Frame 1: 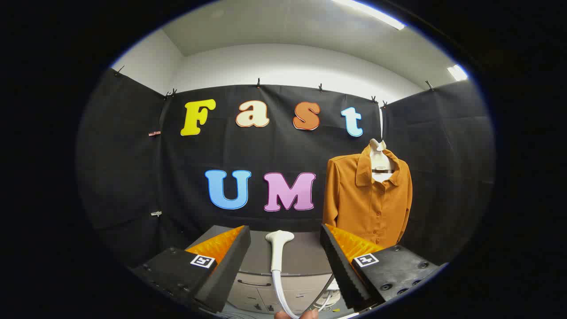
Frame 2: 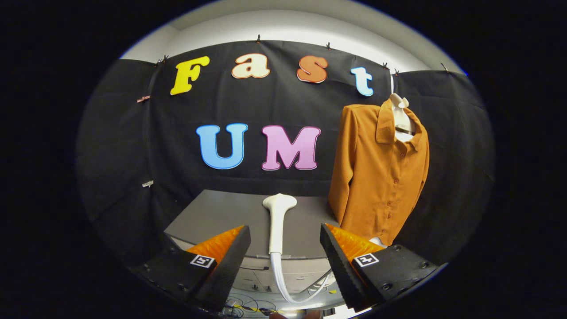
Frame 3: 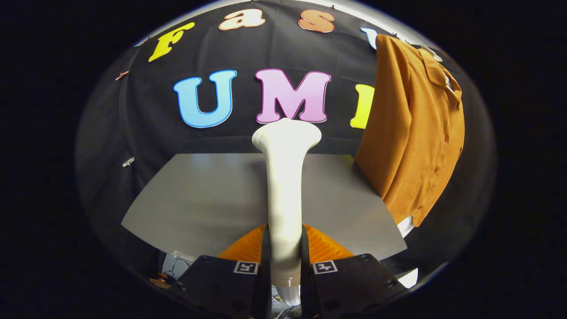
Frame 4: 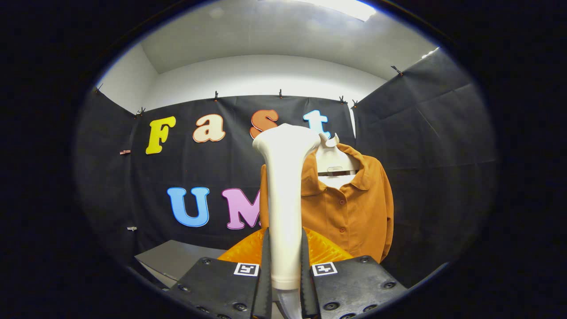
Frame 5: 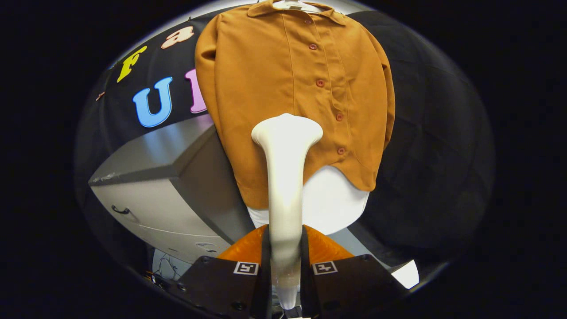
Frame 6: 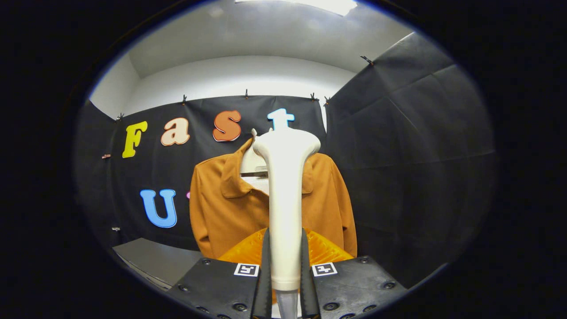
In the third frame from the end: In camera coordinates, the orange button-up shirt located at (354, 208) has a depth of 38.4cm.
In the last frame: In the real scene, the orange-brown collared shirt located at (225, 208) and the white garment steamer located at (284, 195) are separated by 24.4cm, point to point.
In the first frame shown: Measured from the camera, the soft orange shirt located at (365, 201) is 46.4cm away.
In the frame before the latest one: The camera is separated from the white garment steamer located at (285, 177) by 13.5cm.
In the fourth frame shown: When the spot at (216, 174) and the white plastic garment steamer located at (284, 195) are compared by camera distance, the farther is the spot at (216, 174).
